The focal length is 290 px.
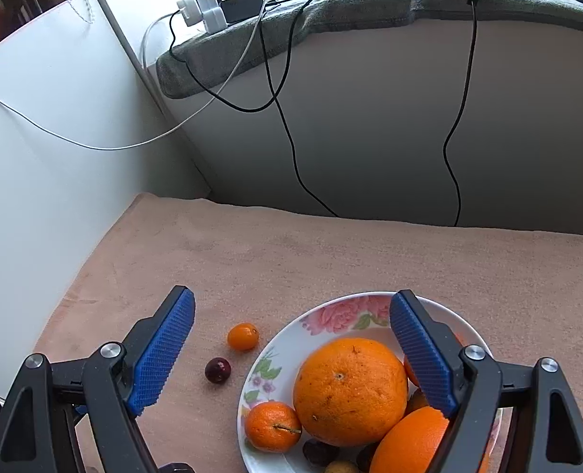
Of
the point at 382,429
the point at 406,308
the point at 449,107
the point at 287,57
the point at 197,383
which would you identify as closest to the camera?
the point at 406,308

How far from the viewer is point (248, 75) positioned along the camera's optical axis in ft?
1.157

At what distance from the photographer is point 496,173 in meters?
0.307

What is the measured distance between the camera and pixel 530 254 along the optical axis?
7.79 inches

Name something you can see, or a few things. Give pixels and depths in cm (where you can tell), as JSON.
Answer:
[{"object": "peach towel", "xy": [383, 261], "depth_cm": 25.5}, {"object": "small kumquat", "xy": [243, 335], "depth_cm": 23.5}, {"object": "floral plate", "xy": [284, 465], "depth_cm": 15.6}, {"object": "white panel", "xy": [3, 175]}, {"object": "dark cherry", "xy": [218, 370], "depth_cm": 22.2}]

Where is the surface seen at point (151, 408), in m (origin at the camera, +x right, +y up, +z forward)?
(-0.134, -0.171, 0.226)

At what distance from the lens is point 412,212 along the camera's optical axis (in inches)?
16.82

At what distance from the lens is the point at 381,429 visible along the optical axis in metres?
0.129

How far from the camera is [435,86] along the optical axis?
0.264 m

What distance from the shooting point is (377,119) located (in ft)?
1.081

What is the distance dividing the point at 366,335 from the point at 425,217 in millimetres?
287

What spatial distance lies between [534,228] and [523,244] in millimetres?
207

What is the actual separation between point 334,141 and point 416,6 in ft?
0.707

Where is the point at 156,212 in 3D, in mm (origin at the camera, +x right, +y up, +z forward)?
(-212, 34, 425)

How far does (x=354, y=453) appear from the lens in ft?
0.509

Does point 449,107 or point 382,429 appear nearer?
point 382,429

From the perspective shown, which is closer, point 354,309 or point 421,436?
point 421,436

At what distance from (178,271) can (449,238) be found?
29.6 cm
